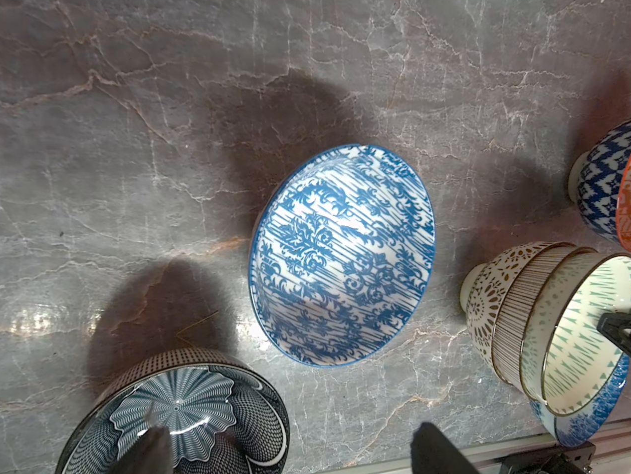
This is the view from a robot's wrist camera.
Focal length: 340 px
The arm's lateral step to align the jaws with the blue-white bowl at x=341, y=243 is 1.4 inches right.
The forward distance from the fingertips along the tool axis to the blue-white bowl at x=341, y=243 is 5.8 inches.
